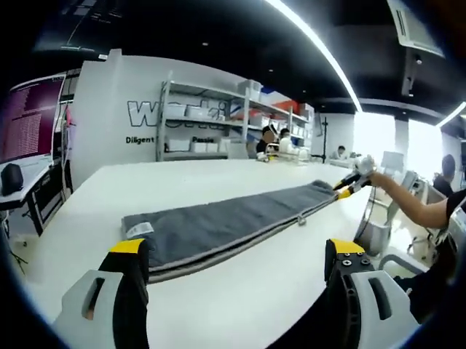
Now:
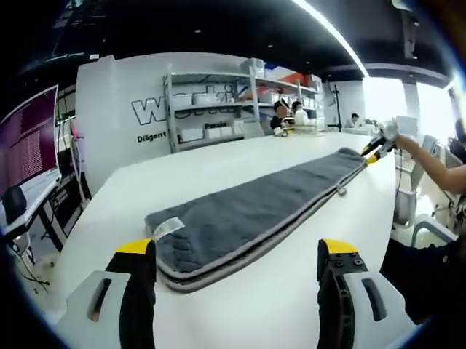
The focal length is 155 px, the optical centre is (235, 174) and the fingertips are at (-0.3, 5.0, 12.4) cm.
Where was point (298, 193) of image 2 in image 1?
[258, 218]
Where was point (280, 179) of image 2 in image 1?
[246, 203]
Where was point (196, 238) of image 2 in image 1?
[162, 242]
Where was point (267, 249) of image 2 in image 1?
[218, 261]
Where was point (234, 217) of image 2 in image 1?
[198, 230]
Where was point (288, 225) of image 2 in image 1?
[241, 245]
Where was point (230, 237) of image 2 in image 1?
[190, 246]
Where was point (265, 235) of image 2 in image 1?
[218, 249]
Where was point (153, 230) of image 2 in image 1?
[127, 230]
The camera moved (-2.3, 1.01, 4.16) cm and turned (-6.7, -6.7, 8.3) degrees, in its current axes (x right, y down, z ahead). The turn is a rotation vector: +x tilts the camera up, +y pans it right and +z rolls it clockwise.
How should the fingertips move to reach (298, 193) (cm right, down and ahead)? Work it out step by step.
Same point in image 1: (258, 218)
Lens distortion: too large to triangulate
Depth by eye ~ 28.7 cm
Right of the camera ~ 12.3 cm
Down from the camera ~ 3.8 cm
From the fingertips = (right, down, depth) - fingertips = (12.3, 3.8, 28.7) - (-0.3, 5.0, 12.4) = (12.6, -1.2, 16.3) cm
Would the fingertips close on that exact spot? no
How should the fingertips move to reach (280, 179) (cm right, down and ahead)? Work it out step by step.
Same point in image 1: (246, 203)
Lens distortion: too large to triangulate
Depth by eye ~ 36.1 cm
Right of the camera ~ 10.8 cm
Down from the camera ~ 1.3 cm
From the fingertips = (right, down, depth) - fingertips = (10.8, 1.3, 36.1) - (-0.3, 5.0, 12.4) = (11.1, -3.7, 23.7) cm
Would the fingertips close on that exact spot? no
